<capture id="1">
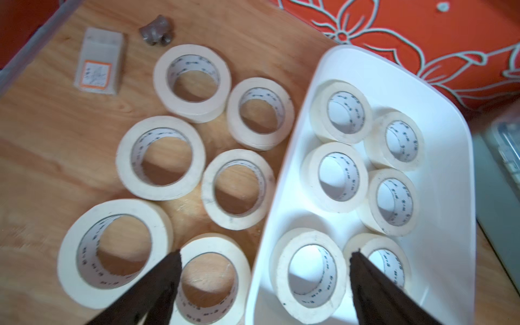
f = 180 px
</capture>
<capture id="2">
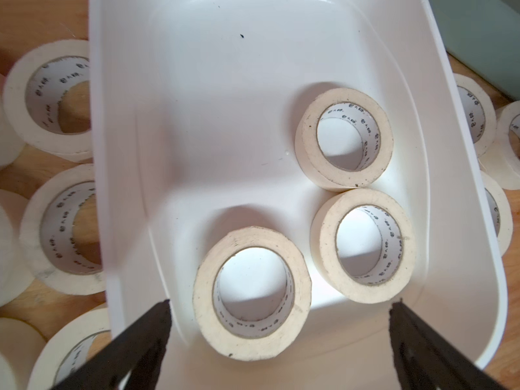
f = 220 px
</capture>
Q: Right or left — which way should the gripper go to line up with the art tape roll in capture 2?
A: right
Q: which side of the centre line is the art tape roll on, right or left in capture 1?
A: left
